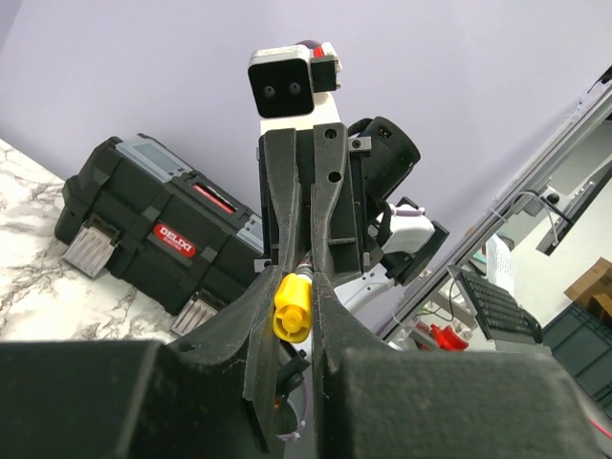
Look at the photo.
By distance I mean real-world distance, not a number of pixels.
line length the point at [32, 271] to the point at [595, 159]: 367 centimeters
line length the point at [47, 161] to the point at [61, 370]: 100 centimeters
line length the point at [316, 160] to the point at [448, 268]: 67 centimeters
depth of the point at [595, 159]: 295 centimeters
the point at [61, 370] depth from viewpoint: 3 centimeters
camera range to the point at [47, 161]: 84 centimeters
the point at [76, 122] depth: 81 centimeters
